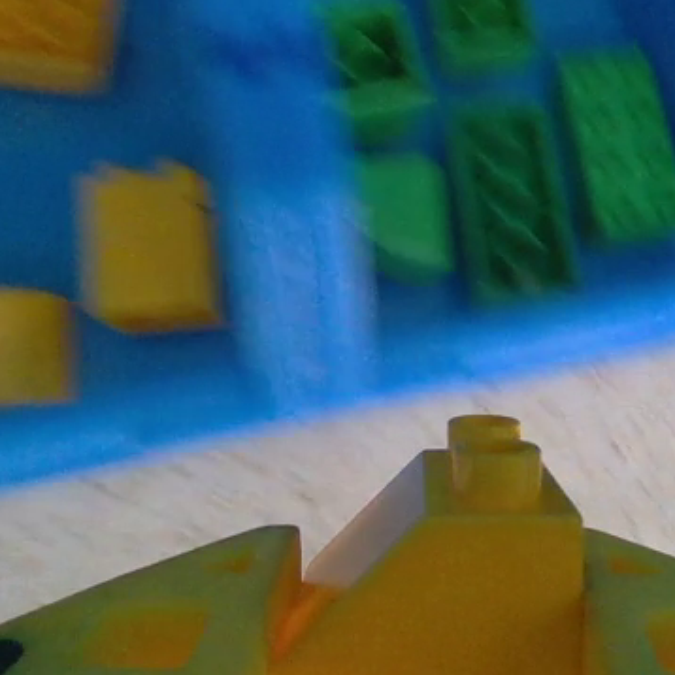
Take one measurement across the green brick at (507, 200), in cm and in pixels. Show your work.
Physical size ≈ 3.4 cm
Edge pixels: (458, 209), (562, 192)
Size in the image = sqrt((562 - 458)^2 + (209 - 192)^2) = 105 px
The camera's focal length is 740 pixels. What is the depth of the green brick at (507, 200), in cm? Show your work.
Distance = focal length * physical size / size in the image = 740 * 3.4 / 105 = 24.0 cm
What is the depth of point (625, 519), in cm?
24.2
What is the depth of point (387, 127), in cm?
22.0
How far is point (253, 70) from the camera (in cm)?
13.3
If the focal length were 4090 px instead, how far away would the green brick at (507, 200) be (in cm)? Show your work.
Distance = focal length * physical size / size in the image = 4090 * 3.4 / 105 = 132.4 cm
